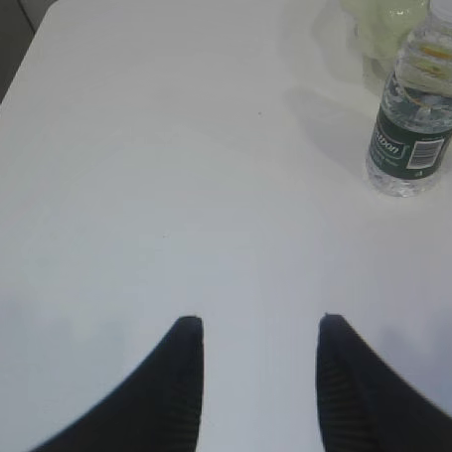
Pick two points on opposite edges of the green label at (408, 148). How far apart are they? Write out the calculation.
Actual size ≈ 5.4 cm
Endpoints: (371, 138), (442, 157)
Size in pixels = √((442 - 371)² + (157 - 138)²) = 73 px
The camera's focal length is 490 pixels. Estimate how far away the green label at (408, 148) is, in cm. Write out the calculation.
Depth = focal length × actual size / size in pixels = 490 × 5.4 / 73 = 36.2 cm
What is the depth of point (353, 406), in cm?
8.6
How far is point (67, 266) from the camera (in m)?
0.388
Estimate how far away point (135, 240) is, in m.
0.398
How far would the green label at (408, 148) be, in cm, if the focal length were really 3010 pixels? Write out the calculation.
Depth = focal length × actual size / size in pixels = 3010 × 5.4 / 73 = 222.7 cm
